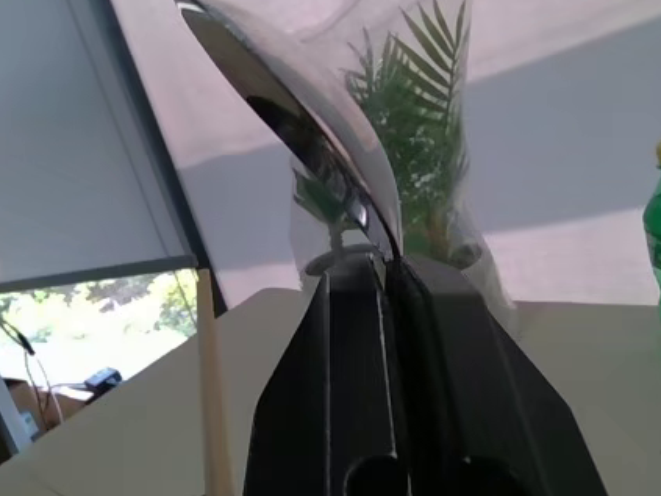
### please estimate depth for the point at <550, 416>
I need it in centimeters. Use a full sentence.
The z-distance from the camera to the point at <550, 416> is 6.7 centimeters.

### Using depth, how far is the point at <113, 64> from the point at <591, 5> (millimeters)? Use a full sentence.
The Euclidean distance from the point at <113, 64> to the point at <591, 5> measures 834 millimeters.

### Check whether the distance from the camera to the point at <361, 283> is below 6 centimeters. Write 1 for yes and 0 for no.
0

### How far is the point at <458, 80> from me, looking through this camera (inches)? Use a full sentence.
In this image, the depth of the point at <458, 80> is roughly 21.9 inches.

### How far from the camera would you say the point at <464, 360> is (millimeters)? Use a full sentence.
Along the camera's viewing axis, the point at <464, 360> is 69 millimeters out.

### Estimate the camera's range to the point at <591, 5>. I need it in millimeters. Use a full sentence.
In camera coordinates, the point at <591, 5> has a depth of 659 millimeters.

